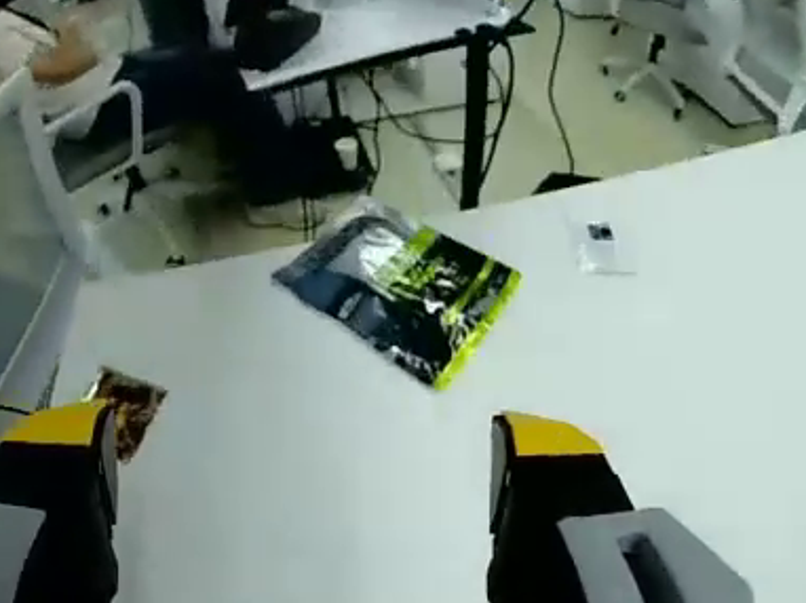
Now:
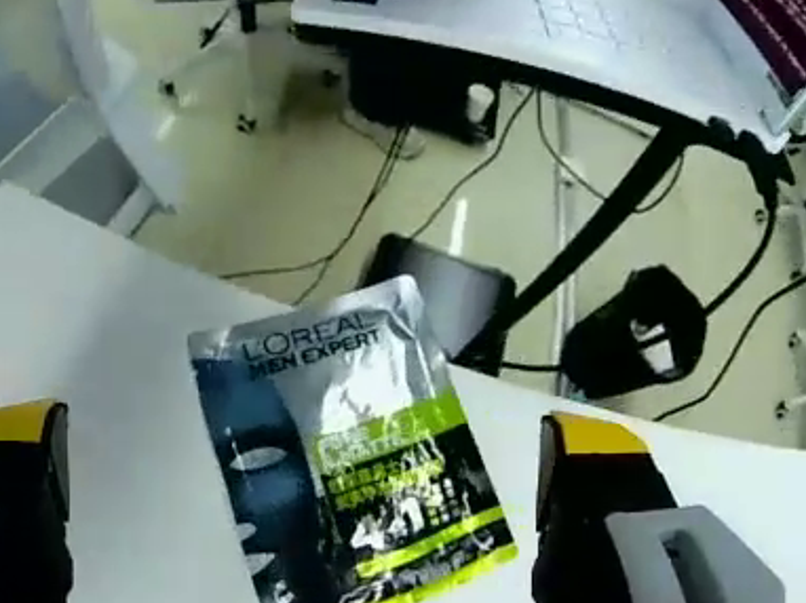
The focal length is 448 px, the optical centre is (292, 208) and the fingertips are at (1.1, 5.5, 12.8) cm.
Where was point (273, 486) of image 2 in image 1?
[369, 308]
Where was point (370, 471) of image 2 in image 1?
[410, 275]
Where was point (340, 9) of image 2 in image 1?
[269, 75]
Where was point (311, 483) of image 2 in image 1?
[384, 297]
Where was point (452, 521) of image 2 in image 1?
[472, 278]
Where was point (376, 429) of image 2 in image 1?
[396, 260]
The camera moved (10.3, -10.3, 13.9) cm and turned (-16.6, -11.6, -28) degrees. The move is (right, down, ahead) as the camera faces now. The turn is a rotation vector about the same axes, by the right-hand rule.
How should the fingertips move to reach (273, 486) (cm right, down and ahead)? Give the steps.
In image 1: (369, 308)
Lens distortion: too large to triangulate
Depth by eye ≈ 16.8 cm
Right of the camera ≈ -0.8 cm
Down from the camera ≈ 12.1 cm
Offset = (right, down, depth) - fingertips = (-0.8, 12.1, 16.8) - (1.1, 5.5, 12.8) = (-1.9, 6.6, 4.0) cm
Between the fingers? no
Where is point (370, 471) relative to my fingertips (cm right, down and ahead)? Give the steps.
In image 1: (410, 275)
Lens distortion: too large to triangulate
Depth by eye ≈ 17.0 cm
Right of the camera ≈ 3.4 cm
Down from the camera ≈ 11.5 cm
Offset = (right, down, depth) - fingertips = (3.4, 11.5, 17.0) - (1.1, 5.5, 12.8) = (2.3, 6.0, 4.2) cm
Between the fingers? no
